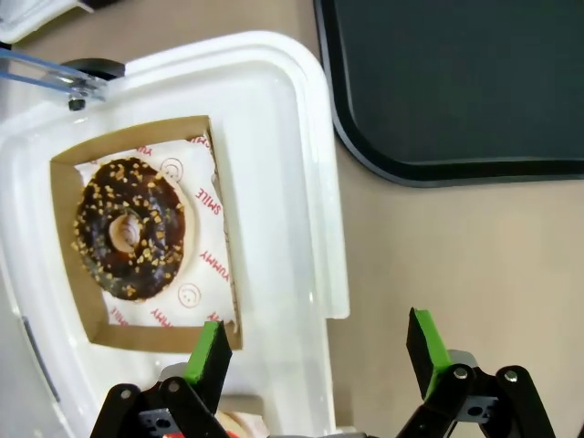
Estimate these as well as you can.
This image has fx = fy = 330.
Question: The spot at (405,269) and the spot at (136,214): which is further from the camera? Reply in plain English.
Answer: the spot at (405,269)

Question: Please give distance of the spot at (216,73) from the spot at (243,168). Reply in plain English.
Answer: It comes to 0.064m.

Question: Which of the spot at (65,352) and the spot at (456,200) is the camera farther from? Reply in plain English.
Answer: The spot at (65,352) lies farther out.

Question: Let me check the distance from the spot at (405,269) to the spot at (456,200). Reply in plain English.
Answer: Straight line: 0.060m.

Question: If I'm looking through this camera, how far away is the spot at (216,73)? Reply in plain English.
Answer: It's about 0.191m away.

Question: Give me the depth of the spot at (530,315). Reply in plain English.
Answer: That's 0.215m.

Question: Range to the spot at (243,168)? Reply in plain English.
Answer: Roughly 0.210m.

